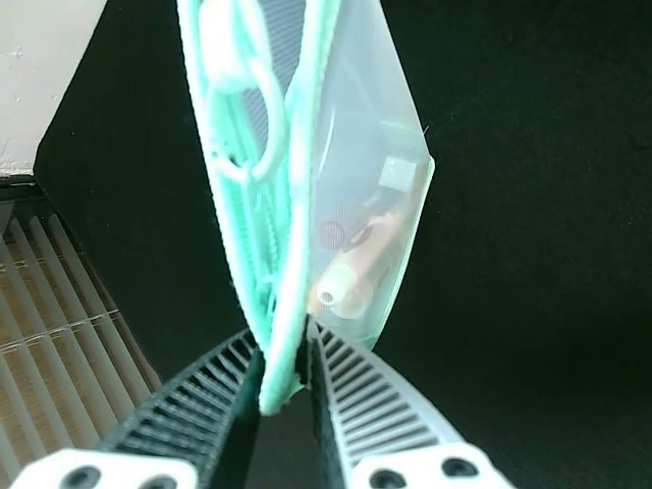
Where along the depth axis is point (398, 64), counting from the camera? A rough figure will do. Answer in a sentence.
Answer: It's about 302 mm away.
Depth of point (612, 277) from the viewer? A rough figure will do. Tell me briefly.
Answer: Somewhere near 278 mm.
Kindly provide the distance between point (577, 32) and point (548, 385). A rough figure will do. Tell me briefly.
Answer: Straight line: 222 mm.
